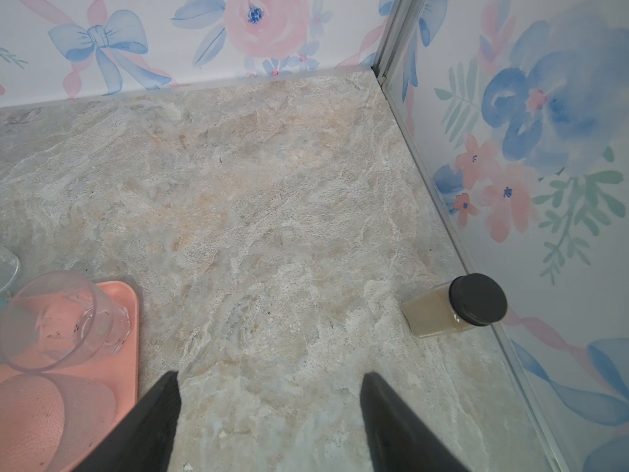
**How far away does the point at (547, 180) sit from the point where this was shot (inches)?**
13.4in.

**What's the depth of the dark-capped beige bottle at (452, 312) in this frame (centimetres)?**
27.0cm.

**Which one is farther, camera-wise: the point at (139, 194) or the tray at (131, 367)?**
The point at (139, 194).

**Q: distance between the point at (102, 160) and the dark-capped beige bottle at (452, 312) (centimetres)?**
50.4cm.

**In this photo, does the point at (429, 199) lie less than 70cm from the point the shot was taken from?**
Yes.

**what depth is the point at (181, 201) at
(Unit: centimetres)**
36.6cm.

